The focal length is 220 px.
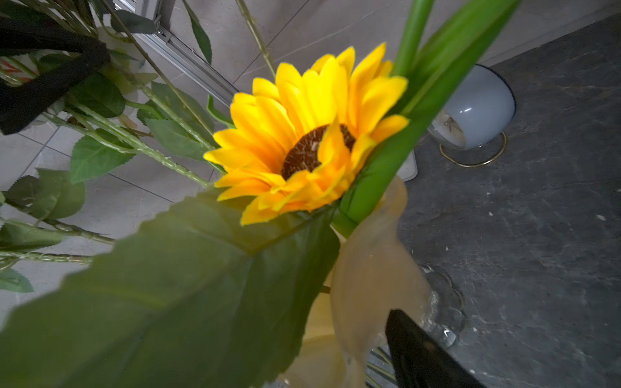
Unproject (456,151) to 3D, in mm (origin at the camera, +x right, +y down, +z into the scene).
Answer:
(218, -56, 299)

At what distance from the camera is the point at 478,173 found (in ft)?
0.89

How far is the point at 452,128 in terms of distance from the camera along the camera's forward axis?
261 mm

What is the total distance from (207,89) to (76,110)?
418 millimetres

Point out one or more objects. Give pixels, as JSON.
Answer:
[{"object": "large leaf", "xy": [175, 288]}]

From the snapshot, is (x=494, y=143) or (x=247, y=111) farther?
(x=494, y=143)

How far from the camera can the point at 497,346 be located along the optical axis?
0.20m

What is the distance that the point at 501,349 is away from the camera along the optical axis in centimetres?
19.8

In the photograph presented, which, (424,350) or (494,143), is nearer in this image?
(424,350)

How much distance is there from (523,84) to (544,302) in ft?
0.80

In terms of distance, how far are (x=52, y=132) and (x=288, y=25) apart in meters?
0.43

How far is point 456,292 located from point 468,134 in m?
0.16

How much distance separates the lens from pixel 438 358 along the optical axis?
6.6cm

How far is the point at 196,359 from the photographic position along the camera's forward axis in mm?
61

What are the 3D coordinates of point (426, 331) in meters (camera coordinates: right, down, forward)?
(0.143, 0.143, 0.242)

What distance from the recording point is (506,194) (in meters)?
0.24

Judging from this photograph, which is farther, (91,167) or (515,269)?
(515,269)

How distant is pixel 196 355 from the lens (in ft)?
0.20
